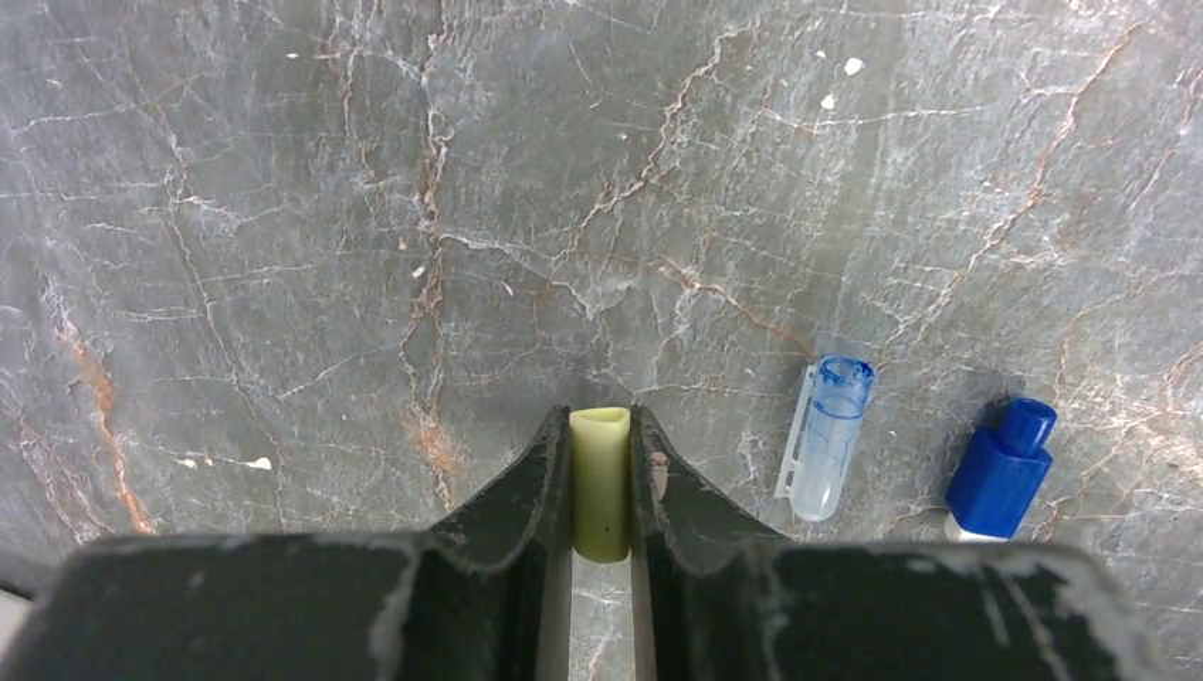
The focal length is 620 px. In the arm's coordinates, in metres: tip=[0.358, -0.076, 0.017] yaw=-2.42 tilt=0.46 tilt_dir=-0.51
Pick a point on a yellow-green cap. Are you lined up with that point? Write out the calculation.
Yellow-green cap: pixel (600, 488)
Going straight down, the gripper lands at: (607, 404)
Error right in the picture ~ 0.005 m
Error up in the picture ~ 0.002 m
Picture right, in the arm's axes = (cos(yaw), sin(yaw)) = (cos(-2.42), sin(-2.42)) = (-0.751, -0.661)
Picture up, in the arm's axes = (-sin(yaw), cos(yaw)) = (0.661, -0.751)
Move = error right * picture right + error up * picture up = 0.005 * (-0.751, -0.661) + 0.002 * (0.661, -0.751) = (-0.002, -0.005) m
Target = tip + move = (0.358, -0.076) + (-0.002, -0.005) = (0.356, -0.081) m
Length of the move = sqrt((-0.002)**2 + (-0.005)**2) = 0.005 m
Lined up (within 0.02 m)? 0.005 < 0.02, so yes
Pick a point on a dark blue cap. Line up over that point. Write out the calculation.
Dark blue cap: pixel (1002, 468)
Going straight down, the gripper lands at: (607, 404)
Error right in the picture ~ 0.092 m
Error up in the picture ~ -0.005 m
Picture right, in the arm's axes = (cos(yaw), sin(yaw)) = (cos(-2.42), sin(-2.42)) = (-0.751, -0.661)
Picture up, in the arm's axes = (-sin(yaw), cos(yaw)) = (0.661, -0.751)
Move = error right * picture right + error up * picture up = 0.092 * (-0.751, -0.661) + (-0.005) * (0.661, -0.751) = (-0.072, -0.057) m
Target = tip + move = (0.358, -0.076) + (-0.072, -0.057) = (0.286, -0.133) m
Length of the move = sqrt((-0.072)**2 + (-0.057)**2) = 0.092 m
Lined up already (within 0.02 m)? 0.092 >= 0.02, so no
